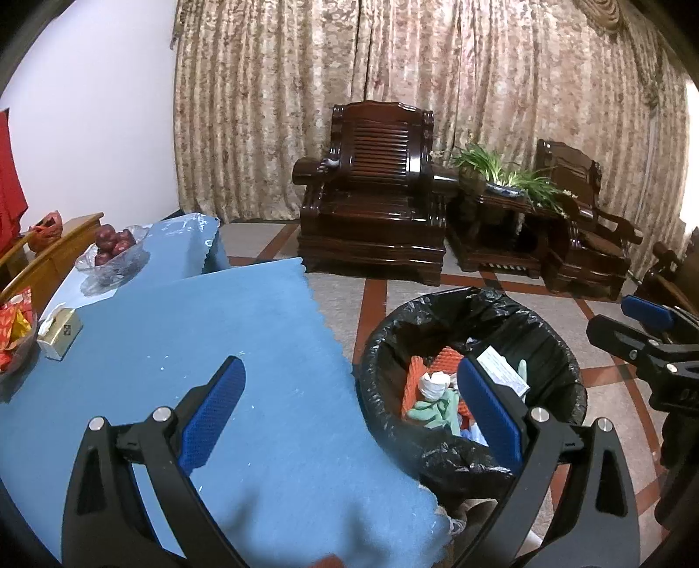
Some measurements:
Question: Which sits closer to the camera, the spot at column 206, row 176 or the spot at column 523, row 338, in this frame? Answer in a sentence.
Answer: For the spot at column 206, row 176 versus the spot at column 523, row 338, closer to the camera is the spot at column 523, row 338.

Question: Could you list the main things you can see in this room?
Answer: table with blue cover, lined bin, wooden chairs, potted plant, curtains, round dark red items, small box, gripper jaws

Question: From where this photo was taken, how far away is the blue cloth at column 209, row 350 (centimetres)? No need to be exact. Answer in a sentence.
Answer: The distance from the camera to the blue cloth at column 209, row 350 is 38 cm.

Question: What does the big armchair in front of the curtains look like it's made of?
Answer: It looks like it's made of dark, polished wood.

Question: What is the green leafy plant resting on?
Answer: a small dark wooden table

Question: Is the spot at column 499, row 468 at less than 40 cm from the camera? Write 1 for yes and 0 for no.
Answer: 1

Question: Measure how far the blue cloth at column 209, row 350 and the spot at column 443, row 221 are from each other. Measure in centimetres. No need to be exact. Answer in a sentence.
Answer: The 3D distance between the blue cloth at column 209, row 350 and the spot at column 443, row 221 comes to 121 cm.

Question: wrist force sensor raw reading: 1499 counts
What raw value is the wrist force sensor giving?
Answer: The wrist force sensor reads 1499 counts.

